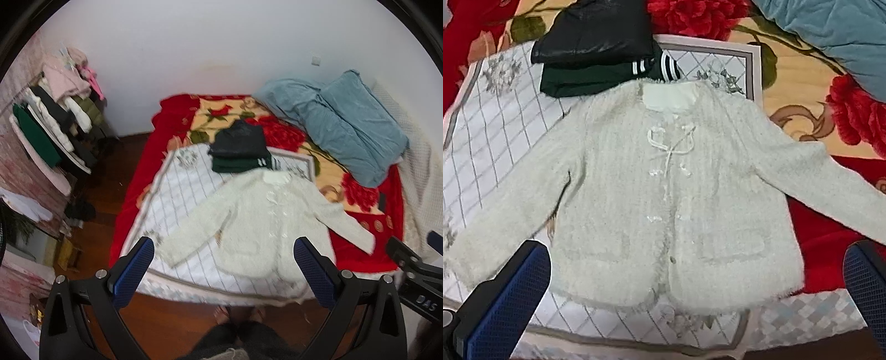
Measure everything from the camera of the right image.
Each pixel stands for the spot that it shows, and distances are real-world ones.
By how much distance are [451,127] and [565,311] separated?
0.522m

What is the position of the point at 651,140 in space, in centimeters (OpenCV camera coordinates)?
(-2.5, -7.7, 69.0)

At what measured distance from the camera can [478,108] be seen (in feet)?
2.500

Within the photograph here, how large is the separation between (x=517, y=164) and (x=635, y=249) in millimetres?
319

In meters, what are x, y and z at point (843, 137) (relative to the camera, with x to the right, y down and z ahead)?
(0.393, -0.085, 0.696)

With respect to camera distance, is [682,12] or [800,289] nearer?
[800,289]

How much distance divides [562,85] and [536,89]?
3.22 inches

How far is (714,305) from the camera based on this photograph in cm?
53.6

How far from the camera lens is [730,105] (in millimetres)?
711

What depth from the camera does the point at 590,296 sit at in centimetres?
55.2

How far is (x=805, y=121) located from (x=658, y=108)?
322 millimetres

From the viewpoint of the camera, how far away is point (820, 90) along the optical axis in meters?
0.755

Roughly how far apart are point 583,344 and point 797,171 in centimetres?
50.6

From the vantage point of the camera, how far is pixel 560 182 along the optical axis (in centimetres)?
65.1

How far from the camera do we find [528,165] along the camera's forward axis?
0.684 meters

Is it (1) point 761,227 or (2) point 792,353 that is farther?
(2) point 792,353

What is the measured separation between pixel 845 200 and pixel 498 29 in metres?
0.995

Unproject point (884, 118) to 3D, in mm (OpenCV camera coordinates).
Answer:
(526, -136, 715)

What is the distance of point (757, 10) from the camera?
86.3 cm

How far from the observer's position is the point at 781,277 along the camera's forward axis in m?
0.545

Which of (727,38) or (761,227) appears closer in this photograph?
(761,227)
